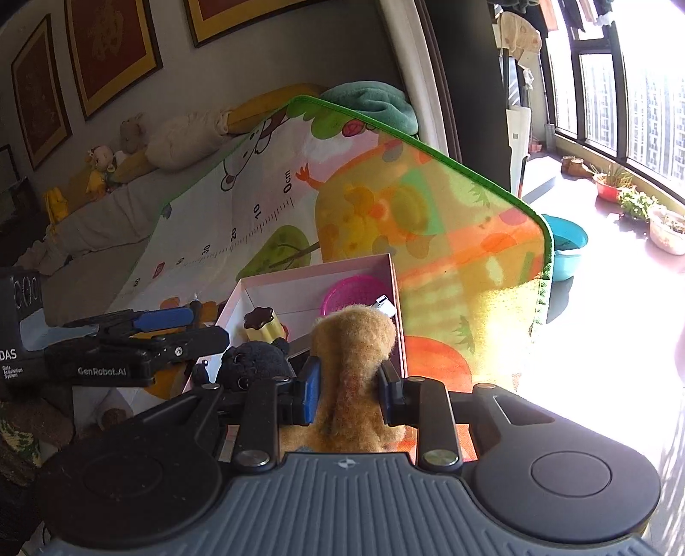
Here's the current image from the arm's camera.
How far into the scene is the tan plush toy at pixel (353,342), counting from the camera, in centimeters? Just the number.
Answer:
14.1
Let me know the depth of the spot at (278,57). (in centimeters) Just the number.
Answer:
106.2
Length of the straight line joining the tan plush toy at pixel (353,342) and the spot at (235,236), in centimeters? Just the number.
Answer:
60.4
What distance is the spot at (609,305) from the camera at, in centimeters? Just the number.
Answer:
92.9
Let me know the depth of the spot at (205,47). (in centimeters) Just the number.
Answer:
104.3
